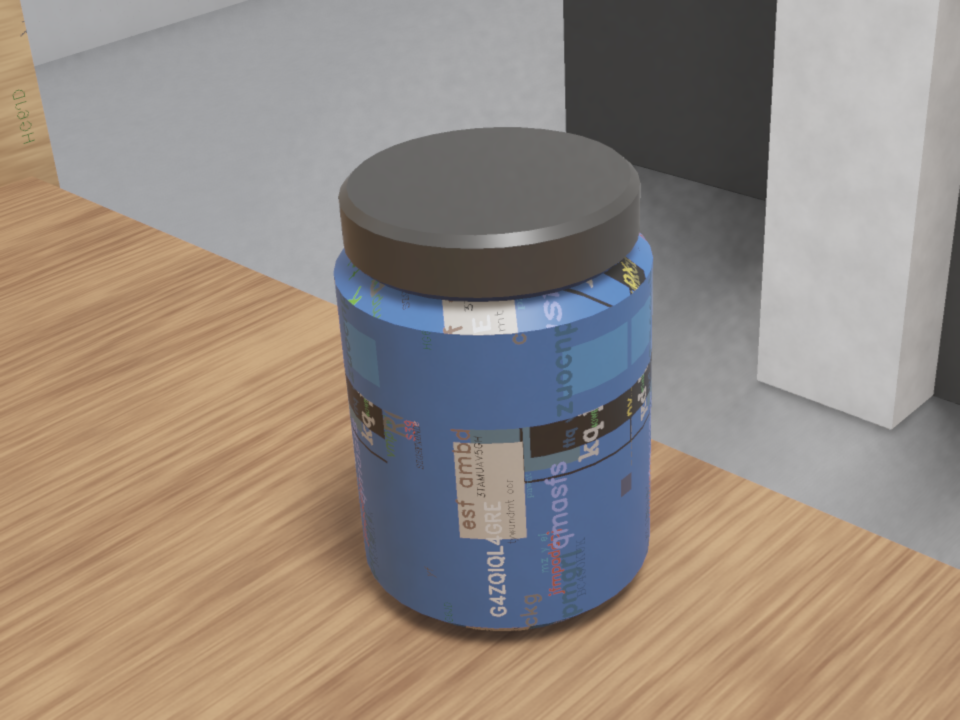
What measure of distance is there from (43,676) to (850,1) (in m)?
1.394

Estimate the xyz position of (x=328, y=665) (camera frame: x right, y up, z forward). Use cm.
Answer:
(-3.5, -7.1, 32.1)

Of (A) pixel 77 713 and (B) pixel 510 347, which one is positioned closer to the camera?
(B) pixel 510 347

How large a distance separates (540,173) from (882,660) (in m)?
0.134

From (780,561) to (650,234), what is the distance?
1.953 metres

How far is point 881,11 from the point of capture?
4.958 feet

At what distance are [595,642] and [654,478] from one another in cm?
6.9

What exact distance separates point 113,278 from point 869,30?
1212 millimetres

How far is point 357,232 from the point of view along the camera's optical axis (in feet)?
0.955

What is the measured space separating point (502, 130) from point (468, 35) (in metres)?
3.071

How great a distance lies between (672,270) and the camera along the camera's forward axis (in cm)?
215.1

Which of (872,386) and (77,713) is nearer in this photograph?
(77,713)

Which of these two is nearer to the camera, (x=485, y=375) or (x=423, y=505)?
(x=485, y=375)

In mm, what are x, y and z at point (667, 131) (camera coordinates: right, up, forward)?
(331, 403, 2450)

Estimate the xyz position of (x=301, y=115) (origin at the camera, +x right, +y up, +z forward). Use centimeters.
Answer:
(-37.0, 50.6, 287.3)

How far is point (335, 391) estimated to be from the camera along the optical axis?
0.431 meters

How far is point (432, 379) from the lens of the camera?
291mm

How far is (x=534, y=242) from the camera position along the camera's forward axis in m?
0.277

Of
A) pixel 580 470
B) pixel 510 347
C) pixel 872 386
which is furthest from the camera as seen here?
pixel 872 386

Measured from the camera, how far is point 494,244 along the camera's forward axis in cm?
27.7

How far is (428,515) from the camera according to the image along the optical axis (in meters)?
0.310

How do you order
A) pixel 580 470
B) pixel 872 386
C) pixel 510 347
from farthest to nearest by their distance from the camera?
pixel 872 386
pixel 580 470
pixel 510 347

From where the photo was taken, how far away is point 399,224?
0.284m
